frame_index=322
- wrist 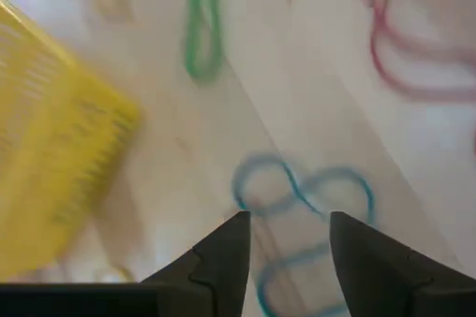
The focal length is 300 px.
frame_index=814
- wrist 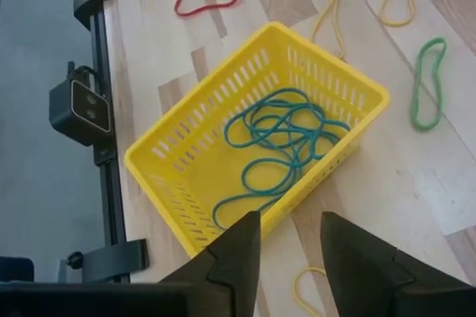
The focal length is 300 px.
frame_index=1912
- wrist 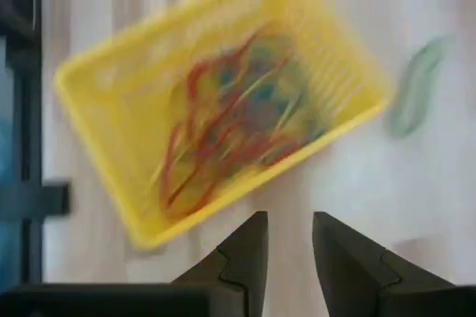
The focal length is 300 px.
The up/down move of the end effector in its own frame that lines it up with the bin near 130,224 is 0.022 m down.
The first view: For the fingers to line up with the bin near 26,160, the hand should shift 0.123 m to the left.
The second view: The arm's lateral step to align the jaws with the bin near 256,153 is 0.015 m to the left.
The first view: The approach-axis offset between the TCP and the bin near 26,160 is 0.040 m.
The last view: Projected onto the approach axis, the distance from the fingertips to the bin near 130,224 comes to 0.034 m.
